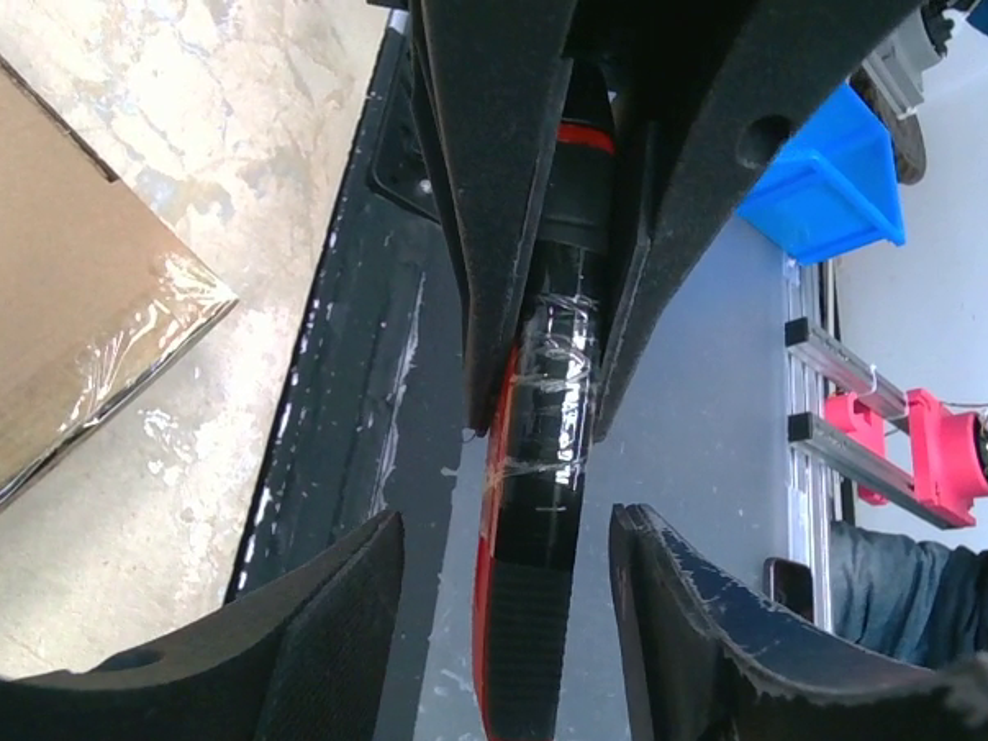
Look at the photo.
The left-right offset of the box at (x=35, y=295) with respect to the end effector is 0.177 metres to the left.
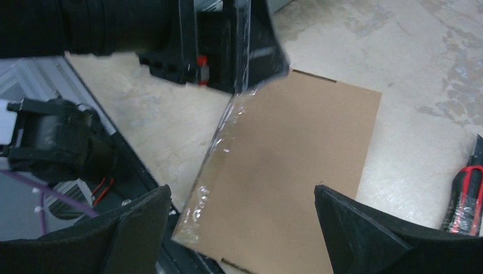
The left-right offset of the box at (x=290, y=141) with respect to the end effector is 0.058 metres to the right.
